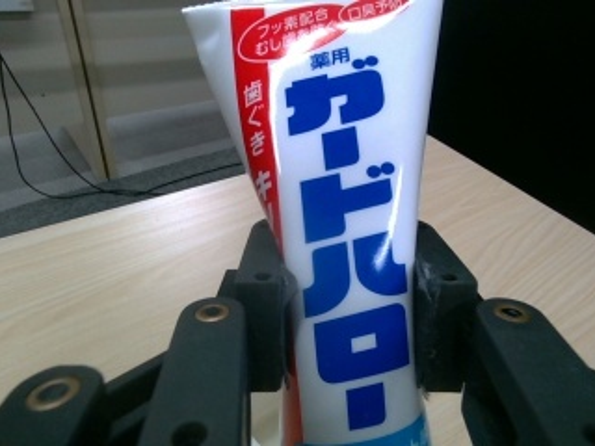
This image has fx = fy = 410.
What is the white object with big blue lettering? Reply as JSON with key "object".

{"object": "toothpaste tube"}

What is the depth value of the tube seen at <344, 214>, in mm? Return JSON.

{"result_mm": 80}

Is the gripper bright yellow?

No, it's black.

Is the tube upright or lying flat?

The tube is being held upright.

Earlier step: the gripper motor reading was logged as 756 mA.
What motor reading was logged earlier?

The logged gripper motor reading was 756 mA.

What's the depth to the point at <224, 138>, in mm? Return JSON.

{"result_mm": 1860}

